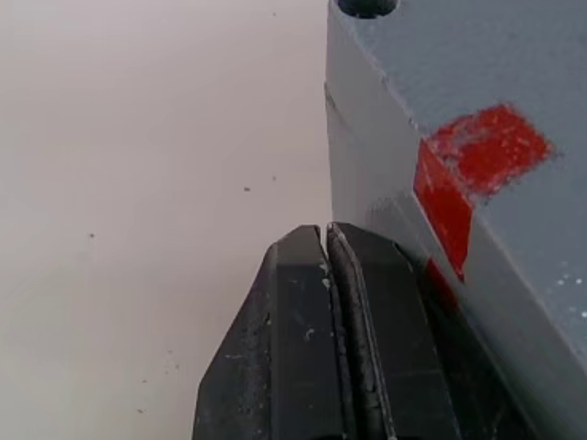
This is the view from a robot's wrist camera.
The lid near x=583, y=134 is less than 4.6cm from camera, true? no
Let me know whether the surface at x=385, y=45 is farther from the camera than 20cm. no
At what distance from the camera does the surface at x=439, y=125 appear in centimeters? 6.5cm
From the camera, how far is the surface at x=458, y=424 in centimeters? 6.3cm
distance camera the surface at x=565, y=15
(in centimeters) 7.5cm
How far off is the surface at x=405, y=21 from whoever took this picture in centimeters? 7.5cm
